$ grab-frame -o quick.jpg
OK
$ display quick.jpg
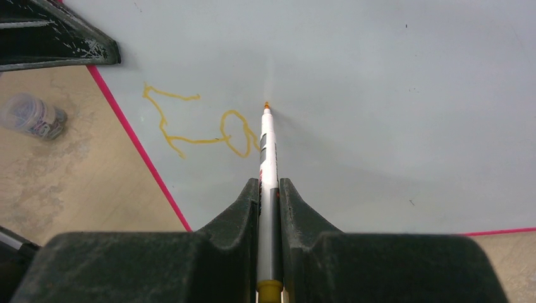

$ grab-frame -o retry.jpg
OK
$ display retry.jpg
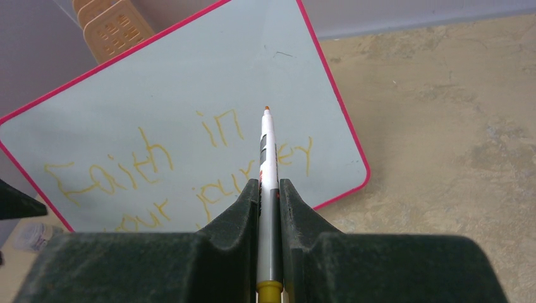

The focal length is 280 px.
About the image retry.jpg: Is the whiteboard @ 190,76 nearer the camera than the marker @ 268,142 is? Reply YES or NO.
NO.
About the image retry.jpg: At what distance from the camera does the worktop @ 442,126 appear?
The worktop @ 442,126 is at a depth of 16.8 inches.
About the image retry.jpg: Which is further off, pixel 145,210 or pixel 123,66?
Of pixel 145,210 and pixel 123,66, the one with the larger depth is pixel 145,210.
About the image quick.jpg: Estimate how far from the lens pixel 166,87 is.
Pixel 166,87 has a depth from the camera of 7.4 inches.
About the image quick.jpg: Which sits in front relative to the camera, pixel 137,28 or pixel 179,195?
When pixel 137,28 and pixel 179,195 are compared by distance to the camera, the closer is pixel 137,28.
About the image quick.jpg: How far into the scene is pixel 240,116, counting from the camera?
The range from the camera to pixel 240,116 is 8.0 inches.
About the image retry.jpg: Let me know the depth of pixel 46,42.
The scene depth at pixel 46,42 is 28.4 inches.
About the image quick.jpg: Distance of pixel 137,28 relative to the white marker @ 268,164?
The direct distance between the white marker @ 268,164 and pixel 137,28 works out to 4.5 inches.
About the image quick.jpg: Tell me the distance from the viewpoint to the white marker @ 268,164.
The white marker @ 268,164 has a depth from the camera of 5.9 inches.
